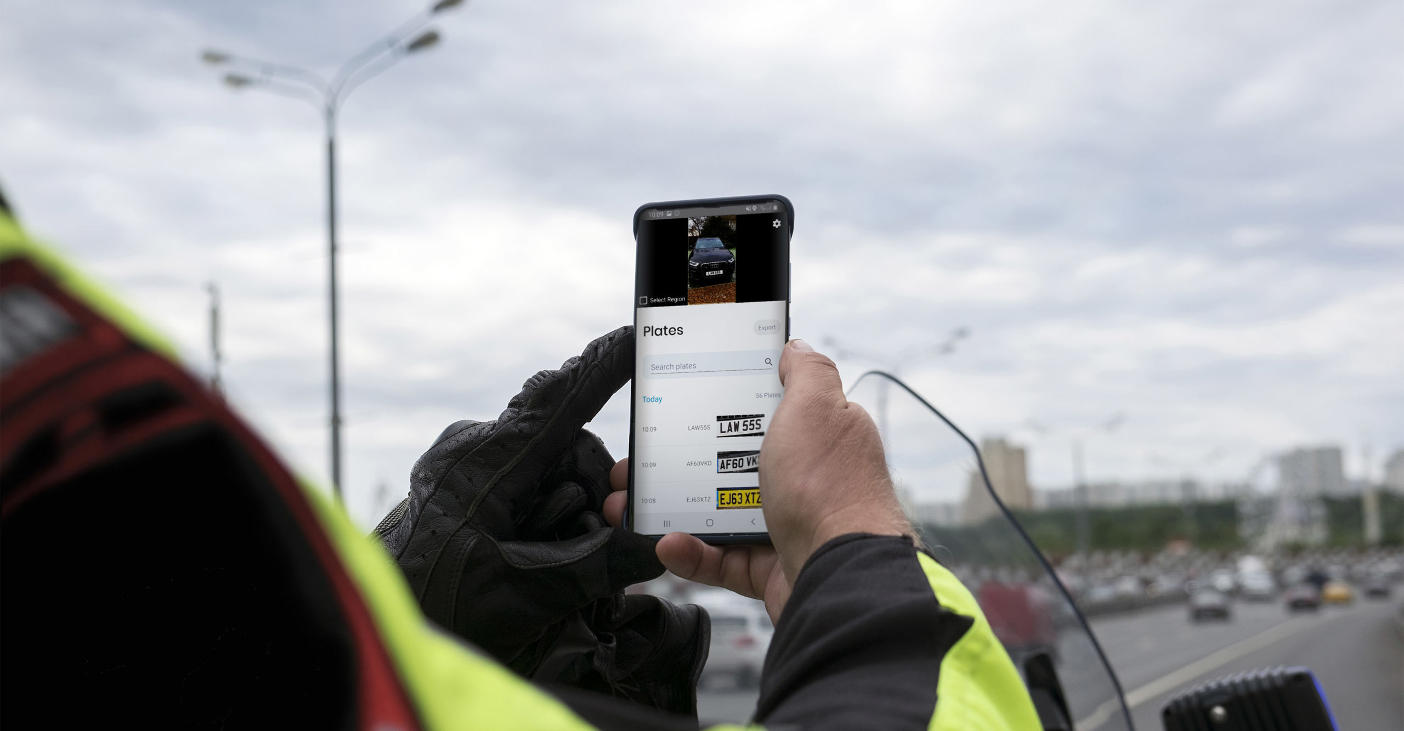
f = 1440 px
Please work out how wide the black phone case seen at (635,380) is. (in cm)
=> About 7.4 cm.
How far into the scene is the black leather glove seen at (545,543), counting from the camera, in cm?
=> About 68.7 cm.
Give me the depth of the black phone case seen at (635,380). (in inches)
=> About 28.2 in.
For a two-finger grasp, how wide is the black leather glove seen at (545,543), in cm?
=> About 10.5 cm.
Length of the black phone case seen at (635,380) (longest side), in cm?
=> About 16.4 cm.
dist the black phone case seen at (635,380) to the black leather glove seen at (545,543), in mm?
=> About 93 mm.
